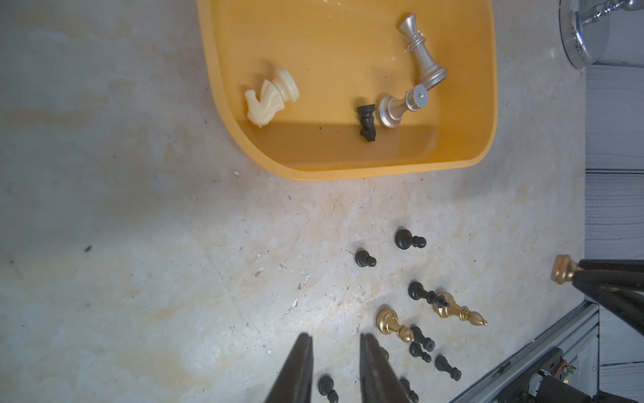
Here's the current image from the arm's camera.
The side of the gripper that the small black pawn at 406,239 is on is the right.
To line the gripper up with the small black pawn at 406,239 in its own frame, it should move 83 millimeters right and 46 millimeters down.
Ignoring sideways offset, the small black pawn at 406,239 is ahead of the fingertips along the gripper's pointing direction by 139 millimeters.
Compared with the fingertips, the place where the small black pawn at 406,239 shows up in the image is higher.
